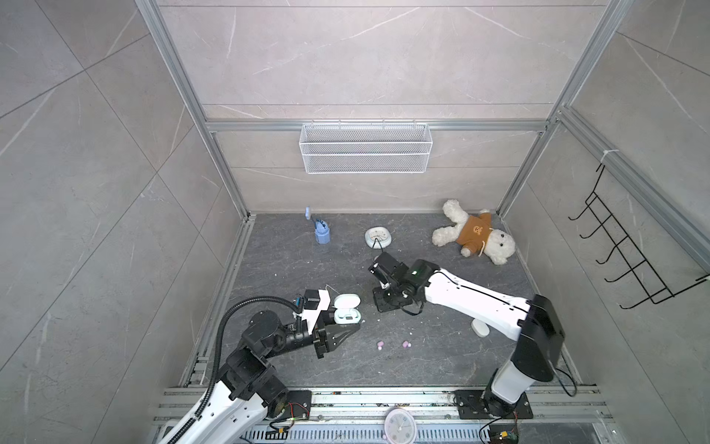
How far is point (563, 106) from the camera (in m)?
0.87
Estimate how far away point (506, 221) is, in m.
1.26
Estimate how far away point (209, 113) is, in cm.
91.4
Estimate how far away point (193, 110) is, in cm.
87.1
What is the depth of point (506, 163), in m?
1.07
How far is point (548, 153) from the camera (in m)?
0.99
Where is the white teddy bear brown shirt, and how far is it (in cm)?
(476, 232), 105.7 cm
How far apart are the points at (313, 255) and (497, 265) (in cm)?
72.4
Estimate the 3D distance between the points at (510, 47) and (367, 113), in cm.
44.8
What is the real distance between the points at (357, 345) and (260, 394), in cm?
31.7
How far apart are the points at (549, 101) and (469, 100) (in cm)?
27.3
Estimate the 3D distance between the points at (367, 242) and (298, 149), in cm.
44.6
